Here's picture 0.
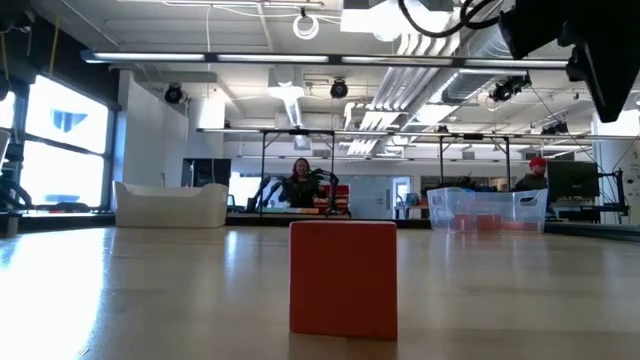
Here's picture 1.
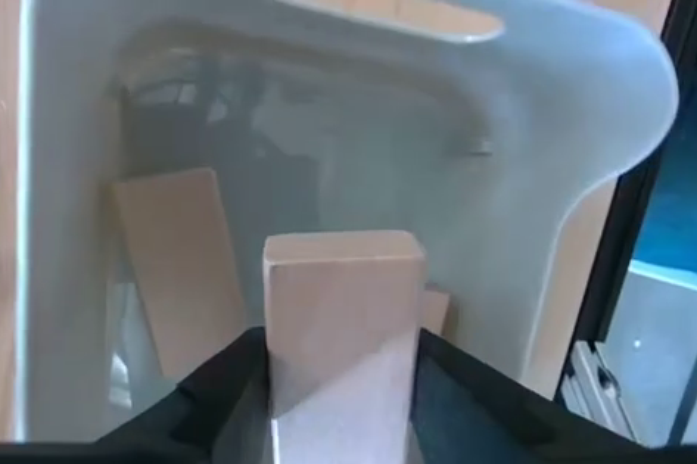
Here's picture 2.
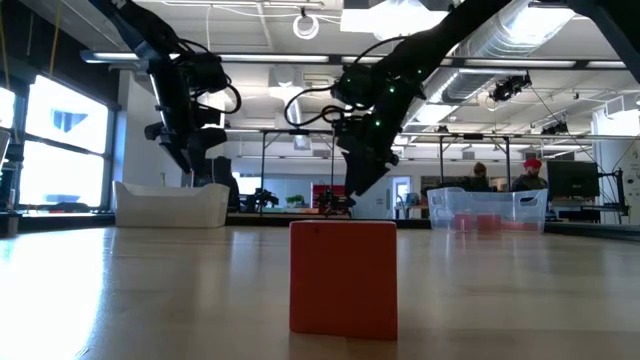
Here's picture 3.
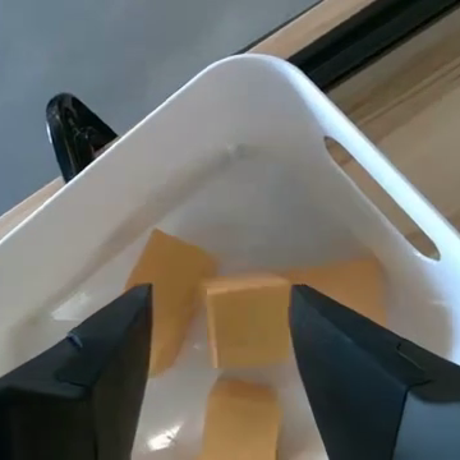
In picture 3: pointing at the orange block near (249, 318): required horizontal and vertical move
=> 1.5 centimetres to the right and 3.9 centimetres down in the end effector's frame.
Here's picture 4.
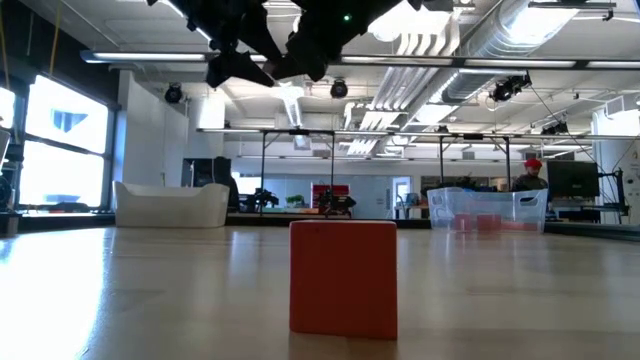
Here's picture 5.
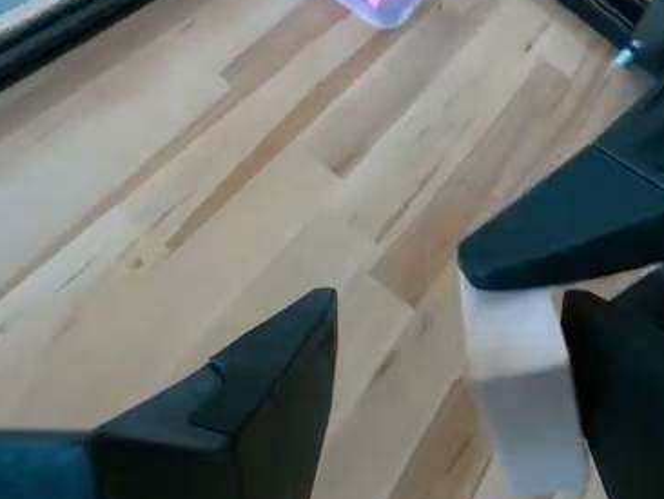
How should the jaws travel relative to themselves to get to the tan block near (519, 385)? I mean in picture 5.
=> Roughly 0.8 centimetres to the right, 0.2 centimetres down and 1.7 centimetres back.
